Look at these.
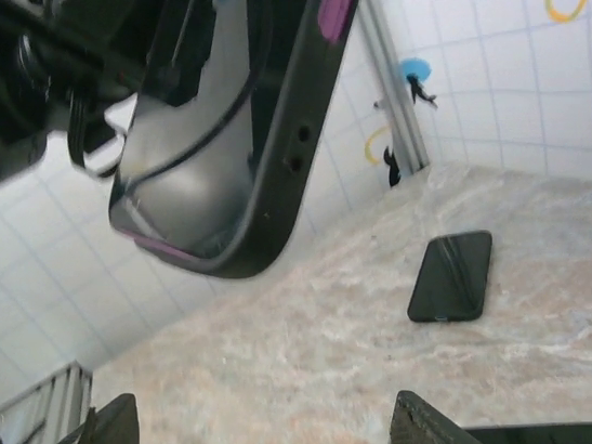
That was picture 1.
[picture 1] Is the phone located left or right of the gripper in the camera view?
right
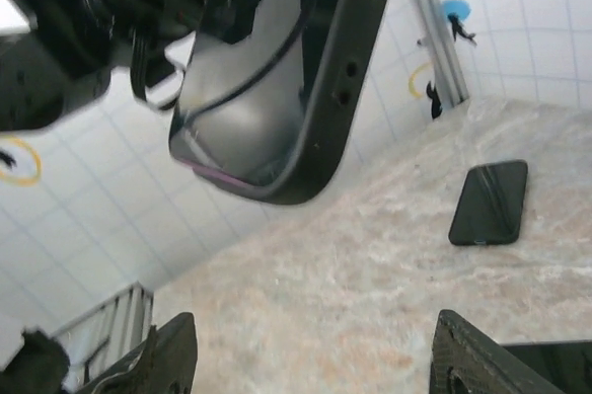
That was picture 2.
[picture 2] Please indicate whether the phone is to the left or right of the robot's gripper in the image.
right
